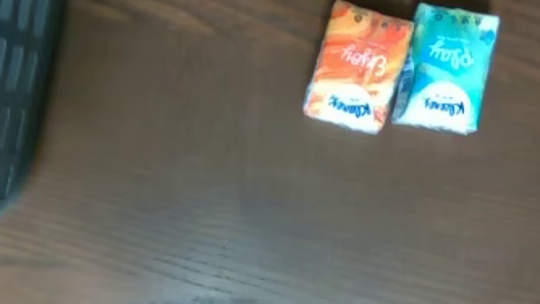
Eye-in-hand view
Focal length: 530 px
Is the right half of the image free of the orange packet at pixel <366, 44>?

no

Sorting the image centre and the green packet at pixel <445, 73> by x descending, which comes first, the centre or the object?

the object

